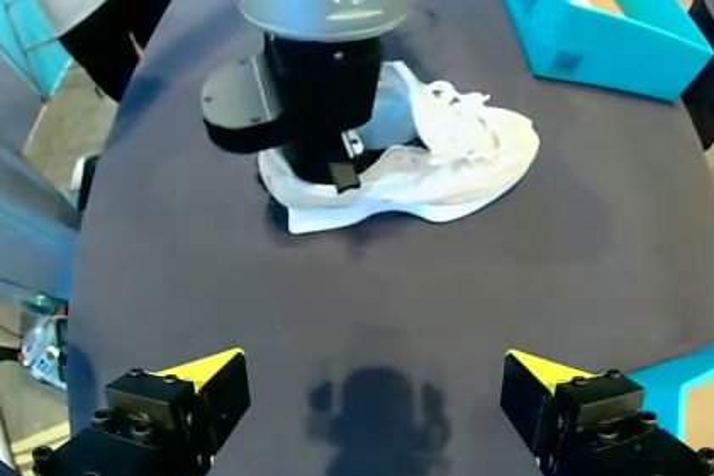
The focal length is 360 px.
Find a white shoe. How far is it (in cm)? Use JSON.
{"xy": [479, 149], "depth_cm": 32.0}
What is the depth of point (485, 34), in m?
0.474
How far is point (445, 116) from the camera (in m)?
0.302
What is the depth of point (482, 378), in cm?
31.9
